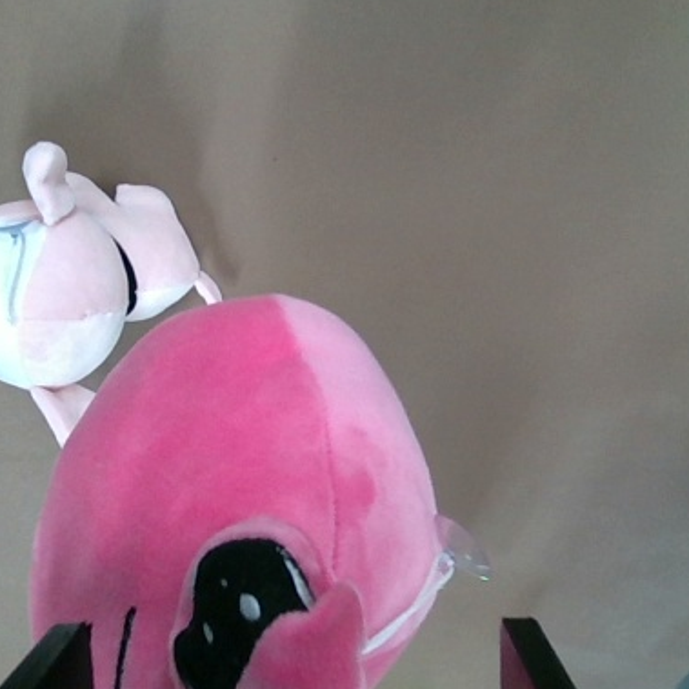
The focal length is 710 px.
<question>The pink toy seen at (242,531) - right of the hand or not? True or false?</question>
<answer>False.</answer>
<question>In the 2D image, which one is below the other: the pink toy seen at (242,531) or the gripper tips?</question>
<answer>The gripper tips.</answer>
